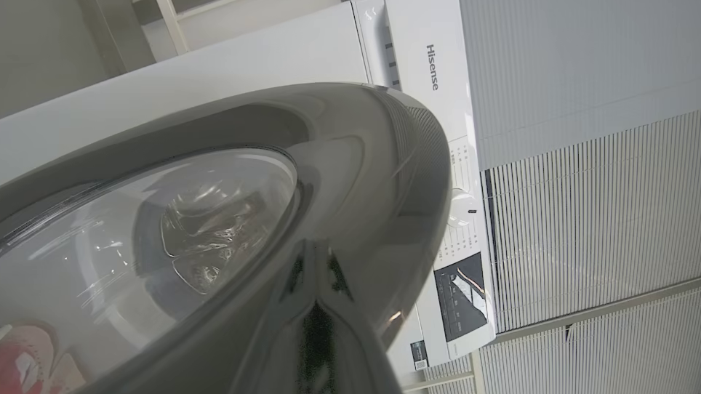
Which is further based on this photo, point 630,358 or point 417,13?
point 630,358

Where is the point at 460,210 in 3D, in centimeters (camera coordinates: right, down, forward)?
(15.3, 1.9, 51.5)

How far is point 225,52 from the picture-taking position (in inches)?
15.01

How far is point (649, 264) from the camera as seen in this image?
1.593m

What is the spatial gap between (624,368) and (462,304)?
1.781 m

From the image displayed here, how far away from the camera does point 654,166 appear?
1422mm

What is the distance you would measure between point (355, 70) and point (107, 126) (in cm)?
29.4

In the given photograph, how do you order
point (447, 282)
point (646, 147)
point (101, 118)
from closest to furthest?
point (101, 118), point (447, 282), point (646, 147)

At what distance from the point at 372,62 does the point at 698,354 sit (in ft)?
7.812

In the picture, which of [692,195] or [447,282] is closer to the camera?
[447,282]

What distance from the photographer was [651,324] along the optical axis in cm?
171.9

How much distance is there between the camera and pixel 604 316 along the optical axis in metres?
1.675

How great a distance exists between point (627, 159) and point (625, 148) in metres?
0.046

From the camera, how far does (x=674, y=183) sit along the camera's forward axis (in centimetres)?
146.3

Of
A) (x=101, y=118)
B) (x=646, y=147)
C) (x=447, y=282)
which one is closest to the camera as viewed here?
(x=101, y=118)

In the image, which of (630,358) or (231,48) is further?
(630,358)

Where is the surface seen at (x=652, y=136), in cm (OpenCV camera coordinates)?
(111.2, -22.5, 137.3)

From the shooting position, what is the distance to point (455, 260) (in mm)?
560

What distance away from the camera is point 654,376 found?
184.7 centimetres

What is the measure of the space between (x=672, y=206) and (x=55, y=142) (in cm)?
198.6

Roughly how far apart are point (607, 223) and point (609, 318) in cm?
49.5

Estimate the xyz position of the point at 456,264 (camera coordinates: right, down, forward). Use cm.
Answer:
(16.1, 10.4, 56.3)

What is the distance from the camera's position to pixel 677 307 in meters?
1.699
